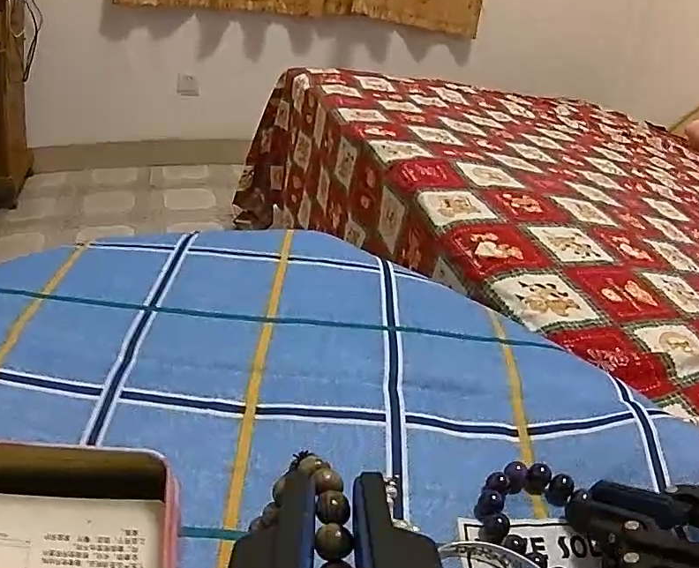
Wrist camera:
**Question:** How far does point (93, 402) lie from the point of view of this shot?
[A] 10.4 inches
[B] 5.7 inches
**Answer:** [A]

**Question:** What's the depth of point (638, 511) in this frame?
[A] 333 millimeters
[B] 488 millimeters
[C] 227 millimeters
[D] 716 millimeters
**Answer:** [C]

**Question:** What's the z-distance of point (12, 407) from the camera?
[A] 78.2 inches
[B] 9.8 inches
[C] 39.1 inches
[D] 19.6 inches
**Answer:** [B]

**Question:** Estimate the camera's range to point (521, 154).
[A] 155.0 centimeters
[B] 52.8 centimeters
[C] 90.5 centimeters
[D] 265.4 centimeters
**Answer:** [C]

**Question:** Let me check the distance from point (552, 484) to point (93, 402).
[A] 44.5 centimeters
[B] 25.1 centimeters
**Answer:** [B]

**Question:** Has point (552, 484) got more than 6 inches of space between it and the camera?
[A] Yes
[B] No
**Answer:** [A]

